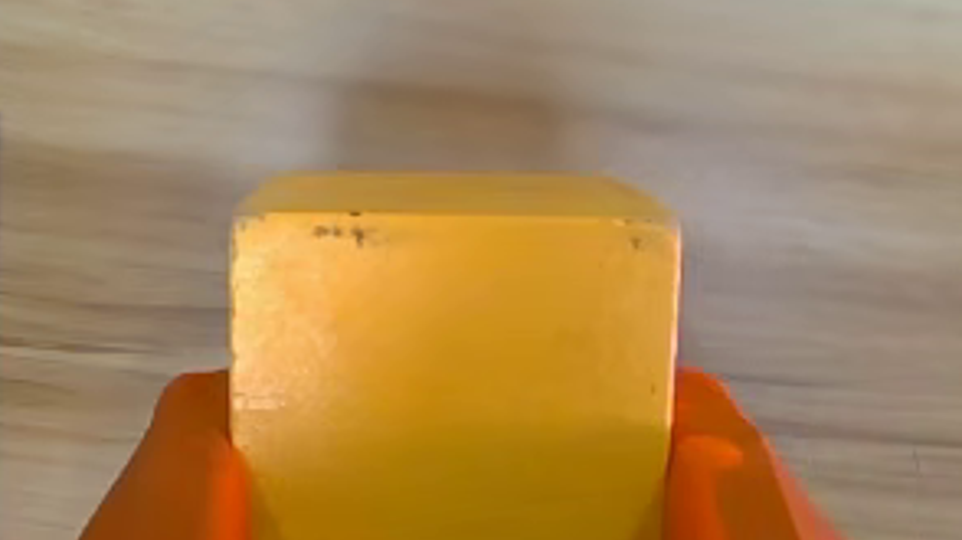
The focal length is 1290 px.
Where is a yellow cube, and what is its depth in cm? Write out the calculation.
Pixel: (449, 338)
Endpoints: (233, 397), (672, 397)
Apparent size = 672 - 233 = 439 px
Actual size ≈ 4.0 cm
Distance from the camera = focal length × actual size / apparent size = 1290 × 4.0 / 439 = 11.8 cm
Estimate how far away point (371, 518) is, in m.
0.121
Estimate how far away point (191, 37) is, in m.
0.179
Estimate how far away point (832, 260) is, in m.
0.181
